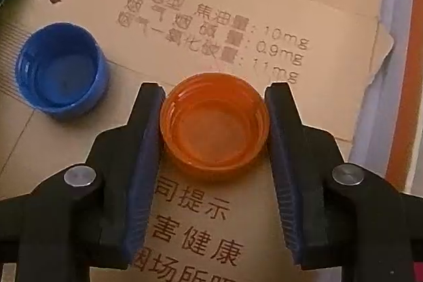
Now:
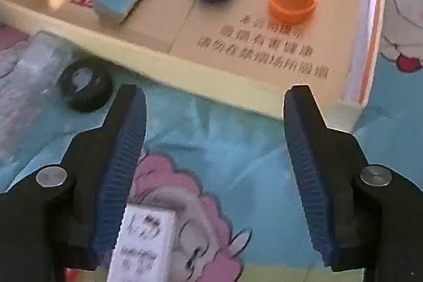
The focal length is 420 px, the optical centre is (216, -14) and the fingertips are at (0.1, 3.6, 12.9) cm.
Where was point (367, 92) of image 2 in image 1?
out of view
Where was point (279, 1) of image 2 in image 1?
[186, 132]
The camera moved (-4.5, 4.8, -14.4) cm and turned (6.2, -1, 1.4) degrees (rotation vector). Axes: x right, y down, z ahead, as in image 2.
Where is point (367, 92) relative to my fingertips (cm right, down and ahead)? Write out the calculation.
In image 1: out of view, so can't triangulate
Estimated depth ~ 18.2 cm
Right of the camera ~ 7.0 cm
Down from the camera ~ 4.9 cm
From the fingertips = (right, down, depth) - fingertips = (7.0, 4.9, 18.2) - (0.1, 3.6, 12.9) = (6.9, 1.3, 5.3) cm
Between the fingers? no
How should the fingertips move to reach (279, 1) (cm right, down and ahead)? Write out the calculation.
In image 1: (186, 132)
Lens distortion: small
With the camera's turn undone = (186, 132) rotated by (-6.2, 1, -1.4) degrees = (196, 186)
Disparity in y = 186 - 1 = 185 px
Pixels from centre = 186 - (-14) = 200 px
Depth = (focal length * move down - pixels from centre * move ahead) / disparity = (420 * 4.8 - 200 * (-14.4)) / 185 = (2016 - (-2880)) / 185 = 4896 / 185 = 26.5 cm
Right of the camera = (x - centre x) * depth / focal length = (279 - 216) * 26.5 / 420 = 4.0 cm
Down from the camera = (y - centre y) * depth / focal length = (1 - (-14)) * 26.5 / 420 = 0.9 cm
From the fingertips = (right, down, depth) - fingertips = (4.0, 0.9, 26.5) - (0.1, 3.6, 12.9) = (3.9, -2.7, 13.6) cm
Between the fingers? no
